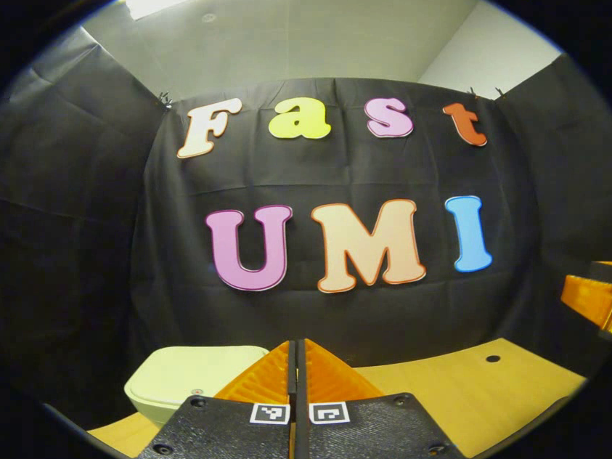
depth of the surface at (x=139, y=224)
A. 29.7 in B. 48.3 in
A
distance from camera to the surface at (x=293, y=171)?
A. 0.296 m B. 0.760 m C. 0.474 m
B
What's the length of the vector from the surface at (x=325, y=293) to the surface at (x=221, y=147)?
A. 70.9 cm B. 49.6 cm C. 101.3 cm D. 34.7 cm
A
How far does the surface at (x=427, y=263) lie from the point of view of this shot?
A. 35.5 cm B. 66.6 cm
B
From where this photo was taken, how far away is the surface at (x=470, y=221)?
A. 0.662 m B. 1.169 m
A
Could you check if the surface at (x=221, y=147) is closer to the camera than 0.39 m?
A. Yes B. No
B
